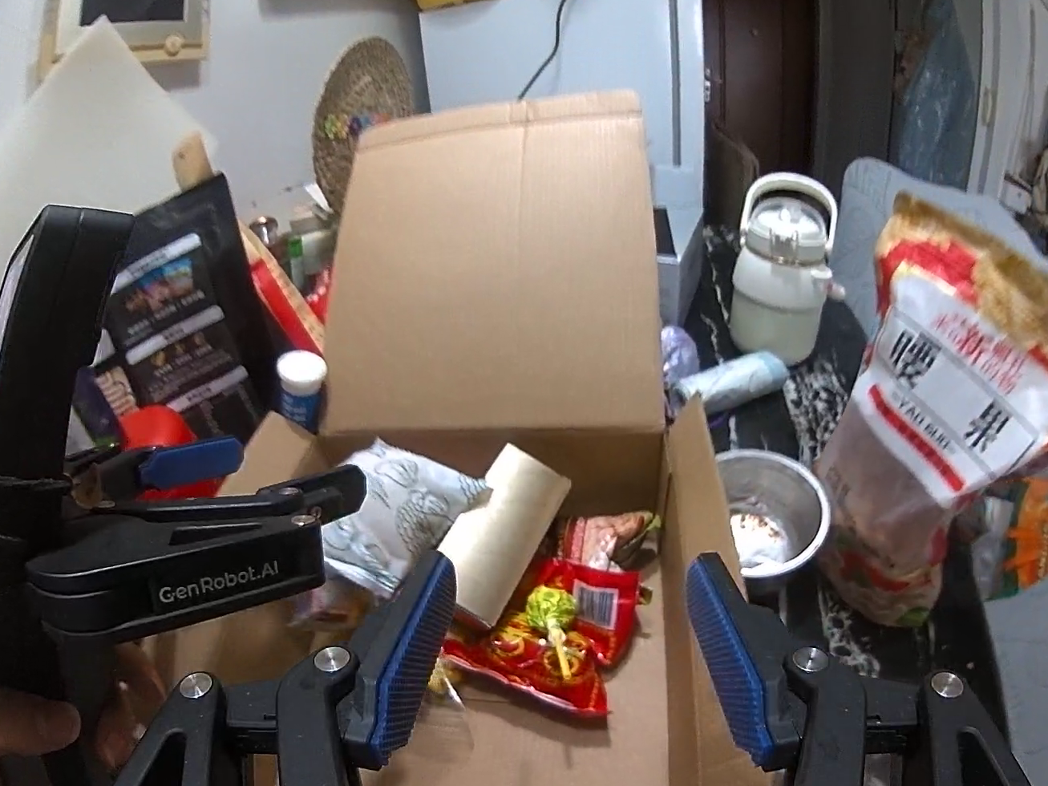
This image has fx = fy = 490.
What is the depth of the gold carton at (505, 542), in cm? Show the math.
Actual size: about 4.6 cm
Edges: (459, 516), (532, 557)
Size in pixels = sqrt((532 - 459)^2 + (557 - 516)^2) = 84 px
Distance from the camera = focal length * actual size / size in pixels = 490 * 4.6 / 84 = 26.8 cm
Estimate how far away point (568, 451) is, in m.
0.31
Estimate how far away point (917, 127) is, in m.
1.27
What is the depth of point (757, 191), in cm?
43.8
